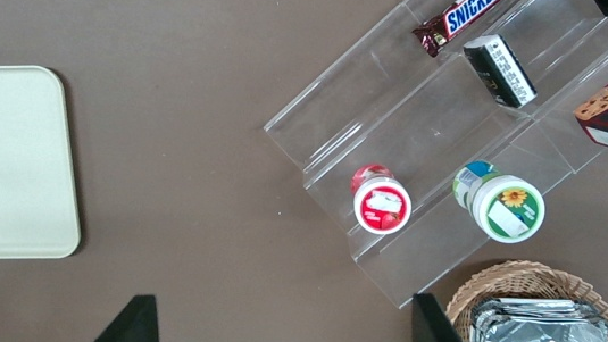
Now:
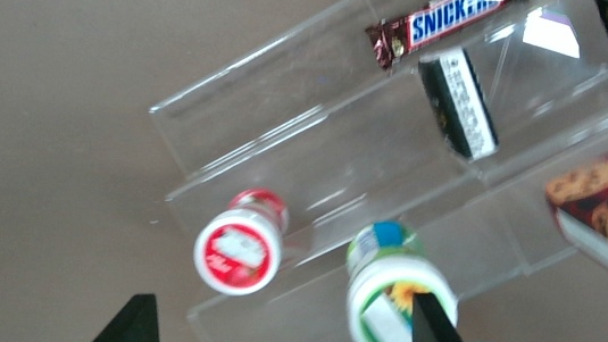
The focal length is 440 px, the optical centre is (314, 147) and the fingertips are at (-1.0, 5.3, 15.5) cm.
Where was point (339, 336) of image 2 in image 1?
[458, 247]
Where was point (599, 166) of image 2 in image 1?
[607, 89]
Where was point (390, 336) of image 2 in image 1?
[508, 224]
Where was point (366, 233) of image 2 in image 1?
[464, 172]
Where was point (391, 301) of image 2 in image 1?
[503, 202]
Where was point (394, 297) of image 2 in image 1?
[504, 200]
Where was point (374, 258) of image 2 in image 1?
[482, 182]
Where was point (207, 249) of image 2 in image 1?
[363, 208]
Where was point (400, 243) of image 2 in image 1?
[489, 172]
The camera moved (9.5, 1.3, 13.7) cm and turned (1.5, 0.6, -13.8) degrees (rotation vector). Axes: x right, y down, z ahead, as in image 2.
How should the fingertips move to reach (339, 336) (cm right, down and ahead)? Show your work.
Match in image 1: (458, 247)
Lens distortion: small
Corrected for the turn = (458, 247) rotated by (-1.5, -0.6, 13.8) degrees = (425, 290)
Shift in x = 425 - 339 = 86 px
Pixels from centre = 425 - 314 = 111 px
Depth = (focal length × move right - pixels from centre × move ahead) / shift = (440 × 9.5 - 111 × 13.7) / 86 = (4180 - 1520.7) / 86 = 2659.3 / 86 = 30.9 cm
Right of the camera = (x - centre x) × depth / focal length = (339 - 314) × 30.9 / 440 = 1.8 cm
Down from the camera = (y - centre y) × depth / focal length = (336 - 147) × 30.9 / 440 = 13.3 cm
From the fingertips = (right, down, depth) - fingertips = (1.8, 13.3, 30.9) - (-1.0, 5.3, 15.5) = (2.8, 8.0, 15.4) cm
Between the fingers? no
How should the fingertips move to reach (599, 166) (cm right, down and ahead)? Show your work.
Match in image 1: (607, 89)
Lens distortion: small
Corrected for the turn = (607, 89) rotated by (-1.5, -0.6, 13.8) degrees = (604, 171)
Shift in x = 604 - 599 = 5 px, too small to triangulate
Depth by eye ≈ 27.4 cm
Right of the camera ≈ 18.0 cm
Down from the camera ≈ 1.2 cm
From the fingertips = (right, down, depth) - fingertips = (18.0, 1.2, 27.4) - (-1.0, 5.3, 15.5) = (19.0, -4.1, 11.9) cm
Between the fingers? no
